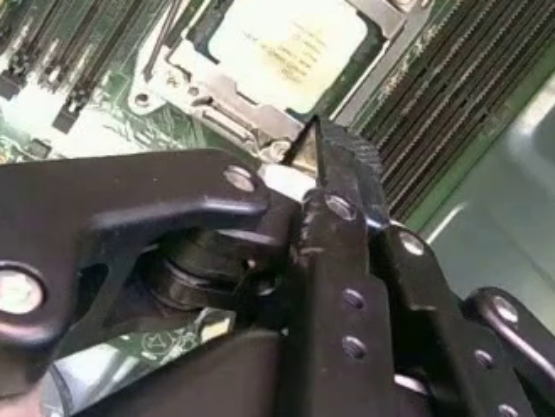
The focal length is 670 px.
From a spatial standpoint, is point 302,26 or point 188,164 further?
point 302,26

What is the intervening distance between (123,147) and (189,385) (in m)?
0.177

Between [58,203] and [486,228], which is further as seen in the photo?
[486,228]

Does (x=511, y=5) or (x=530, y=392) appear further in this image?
(x=511, y=5)

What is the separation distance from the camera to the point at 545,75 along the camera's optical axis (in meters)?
0.250

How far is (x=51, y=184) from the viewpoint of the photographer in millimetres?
91

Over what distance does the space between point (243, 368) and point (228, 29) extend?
160 millimetres

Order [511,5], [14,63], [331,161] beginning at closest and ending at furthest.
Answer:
[331,161]
[14,63]
[511,5]

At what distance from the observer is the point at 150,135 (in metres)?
0.243

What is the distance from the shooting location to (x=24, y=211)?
0.272ft

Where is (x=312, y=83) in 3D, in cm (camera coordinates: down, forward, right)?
(-4.4, 23.3, 1.2)

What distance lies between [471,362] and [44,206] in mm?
62

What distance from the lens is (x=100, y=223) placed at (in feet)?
0.292

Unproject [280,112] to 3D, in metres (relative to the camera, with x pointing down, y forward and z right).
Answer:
(-0.034, 0.237, 0.001)

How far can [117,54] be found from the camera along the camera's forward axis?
228 millimetres

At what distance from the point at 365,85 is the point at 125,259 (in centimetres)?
16.0

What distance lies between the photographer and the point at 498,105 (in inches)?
9.85

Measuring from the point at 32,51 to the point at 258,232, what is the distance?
5.50 inches

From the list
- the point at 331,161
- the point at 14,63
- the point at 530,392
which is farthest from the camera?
the point at 14,63

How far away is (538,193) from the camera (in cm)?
22.9

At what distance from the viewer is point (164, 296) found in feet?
0.365

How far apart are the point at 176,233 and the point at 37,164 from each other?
0.99 inches

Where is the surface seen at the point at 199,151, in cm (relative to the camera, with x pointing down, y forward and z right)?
(-1.0, 11.8, -1.4)
